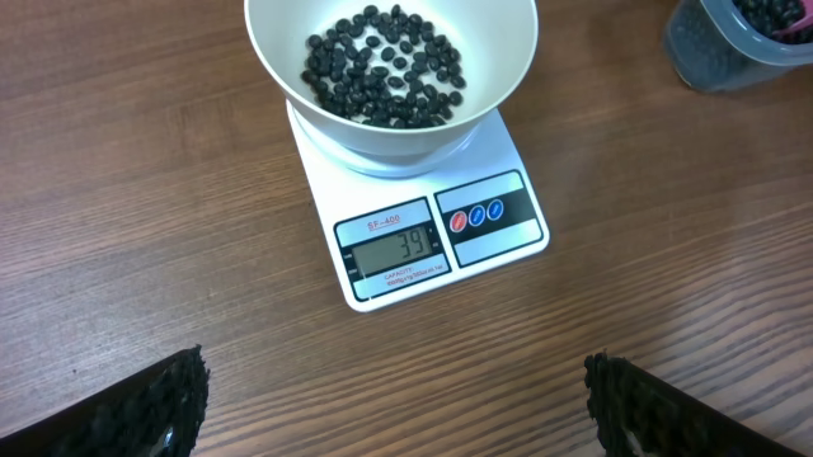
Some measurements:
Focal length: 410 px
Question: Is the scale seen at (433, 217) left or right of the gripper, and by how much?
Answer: 19 millimetres to the right.

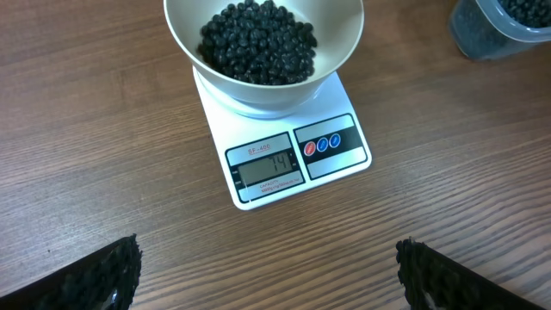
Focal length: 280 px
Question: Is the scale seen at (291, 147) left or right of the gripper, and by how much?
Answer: 16 millimetres to the right.

